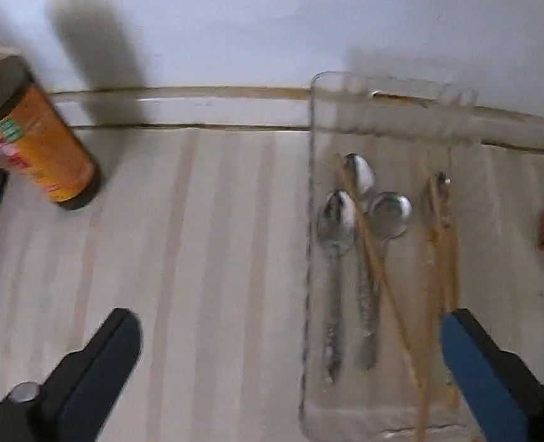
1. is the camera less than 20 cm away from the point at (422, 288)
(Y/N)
N
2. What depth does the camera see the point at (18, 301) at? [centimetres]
30.9 cm
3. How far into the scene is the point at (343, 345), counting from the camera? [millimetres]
298 mm
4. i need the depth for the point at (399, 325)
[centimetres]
30.3 cm
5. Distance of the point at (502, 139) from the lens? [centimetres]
35.8 cm
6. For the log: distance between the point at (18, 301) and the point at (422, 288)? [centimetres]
37.5 cm
